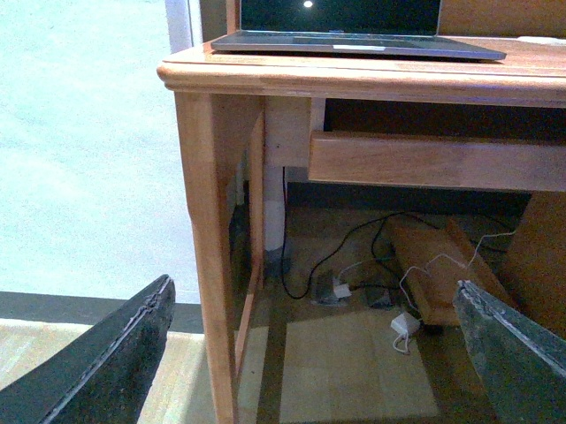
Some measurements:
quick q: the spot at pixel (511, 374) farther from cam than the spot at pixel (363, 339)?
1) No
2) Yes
1) No
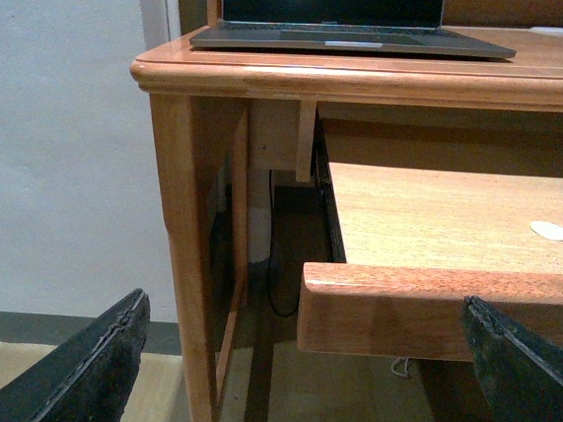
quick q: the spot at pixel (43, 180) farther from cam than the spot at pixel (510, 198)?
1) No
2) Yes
2) Yes
